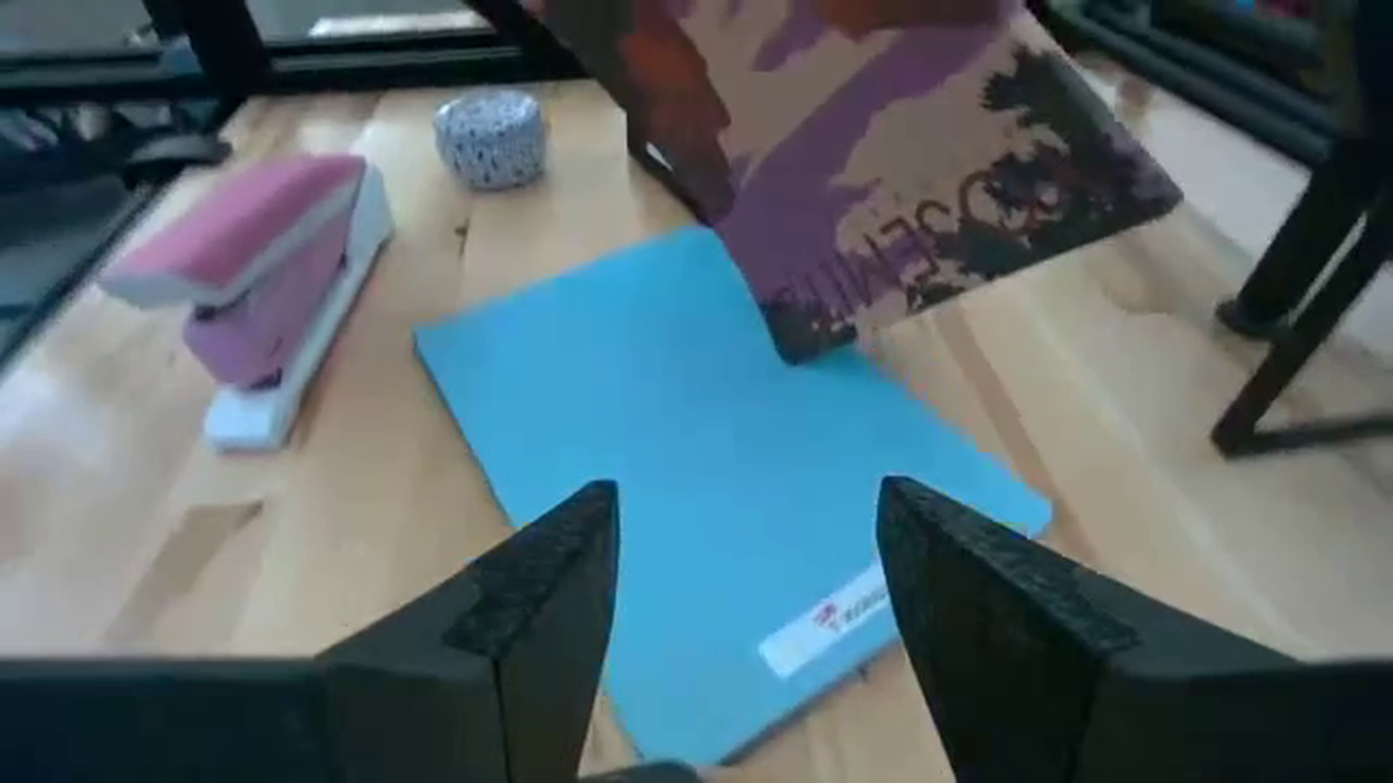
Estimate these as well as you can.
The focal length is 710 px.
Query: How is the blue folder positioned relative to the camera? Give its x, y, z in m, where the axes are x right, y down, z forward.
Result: 0.000, 0.031, 0.253
